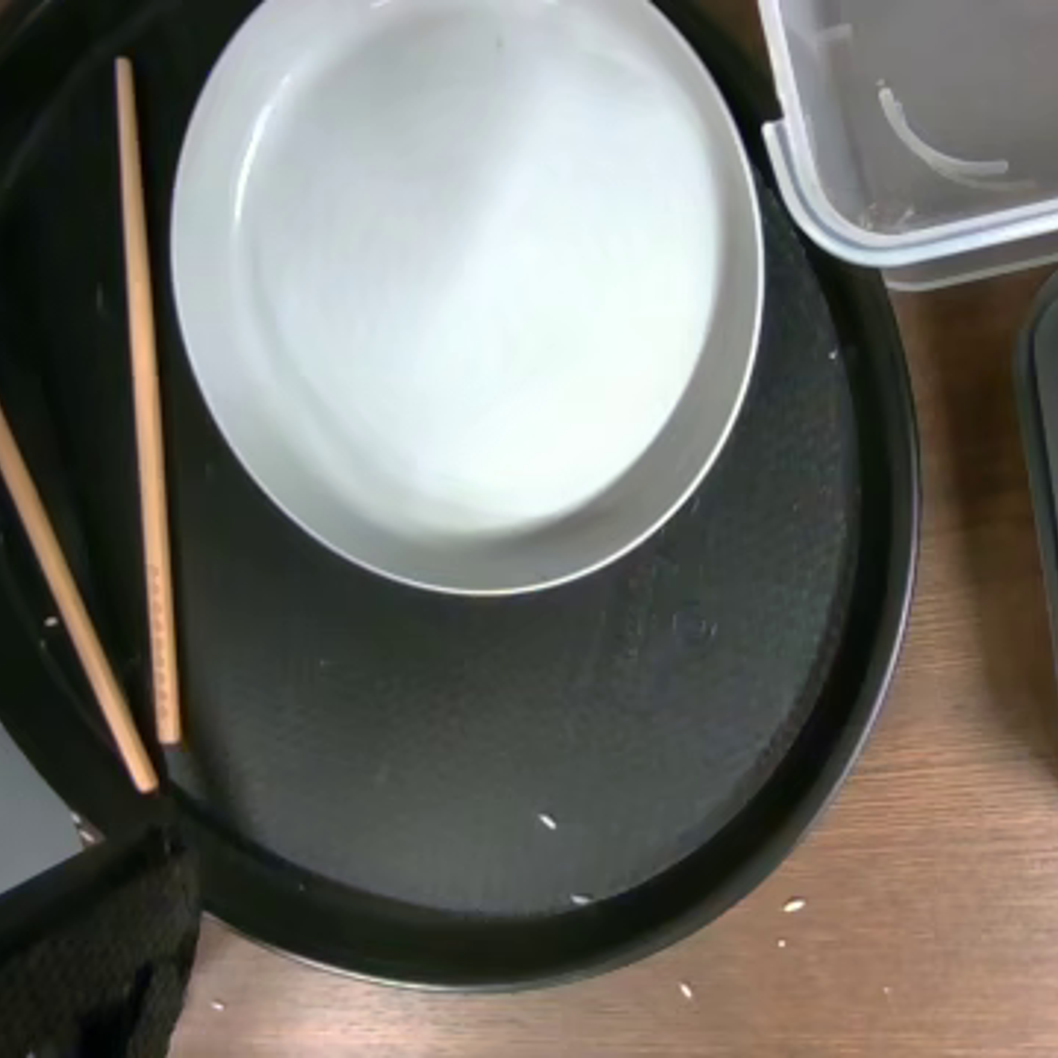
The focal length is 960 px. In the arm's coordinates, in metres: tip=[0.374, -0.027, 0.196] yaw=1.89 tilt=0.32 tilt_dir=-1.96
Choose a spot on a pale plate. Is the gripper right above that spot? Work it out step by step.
Pale plate: at (465, 239)
Spot straight below the gripper: (811, 498)
Offset right in the picture ≈ -0.108 m
Offset up in the picture ≈ 0.076 m
Picture right, in the arm's axes = (cos(yaw), sin(yaw)) = (cos(1.89), sin(1.89)) = (-0.314, 0.949)
Picture up, in the arm's axes = (-sin(yaw), cos(yaw)) = (-0.949, -0.314)
Move = offset right × picture right + offset up × picture up = -0.108 × (-0.314, 0.949) + 0.076 × (-0.949, -0.314) = (-0.038, -0.126) m
Target = tip + move = (0.374, -0.027) + (-0.038, -0.126) = (0.336, -0.153) m
Length of the move = √((-0.038)² + (-0.126)²) = 0.132 m
Lined up (within 0.02 m)? 0.132 ≥ 0.02, so no
